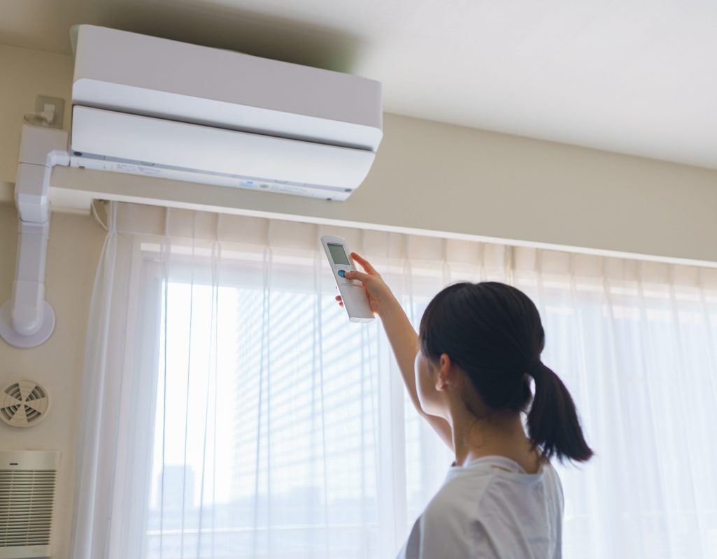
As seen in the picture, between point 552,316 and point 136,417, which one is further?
point 552,316

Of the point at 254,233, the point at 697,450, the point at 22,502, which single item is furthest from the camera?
the point at 697,450

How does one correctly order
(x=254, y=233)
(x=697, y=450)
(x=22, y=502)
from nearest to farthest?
(x=22, y=502)
(x=254, y=233)
(x=697, y=450)

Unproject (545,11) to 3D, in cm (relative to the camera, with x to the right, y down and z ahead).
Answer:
(48, -69, 182)

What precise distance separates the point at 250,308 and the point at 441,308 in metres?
1.26

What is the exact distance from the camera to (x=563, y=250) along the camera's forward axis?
99.4 inches

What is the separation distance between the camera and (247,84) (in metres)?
1.78

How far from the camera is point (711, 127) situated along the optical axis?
248cm

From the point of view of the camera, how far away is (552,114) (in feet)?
7.72

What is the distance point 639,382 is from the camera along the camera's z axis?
2.64 metres

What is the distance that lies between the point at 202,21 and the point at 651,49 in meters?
1.24

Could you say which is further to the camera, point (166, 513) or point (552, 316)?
point (552, 316)

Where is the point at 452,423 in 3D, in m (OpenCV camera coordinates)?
(0.13, 0.20, 1.00)

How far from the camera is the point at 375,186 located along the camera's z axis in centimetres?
223

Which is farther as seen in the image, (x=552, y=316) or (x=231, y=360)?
(x=552, y=316)

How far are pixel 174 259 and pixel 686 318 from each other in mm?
1966

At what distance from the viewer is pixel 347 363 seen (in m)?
2.23

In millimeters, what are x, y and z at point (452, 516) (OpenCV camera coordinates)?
(112, 283, 848)

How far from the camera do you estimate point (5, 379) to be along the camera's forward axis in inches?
74.9

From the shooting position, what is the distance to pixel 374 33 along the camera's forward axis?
1.90 m

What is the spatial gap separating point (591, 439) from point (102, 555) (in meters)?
1.65

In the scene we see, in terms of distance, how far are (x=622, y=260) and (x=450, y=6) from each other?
137 centimetres

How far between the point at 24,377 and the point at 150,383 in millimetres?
326
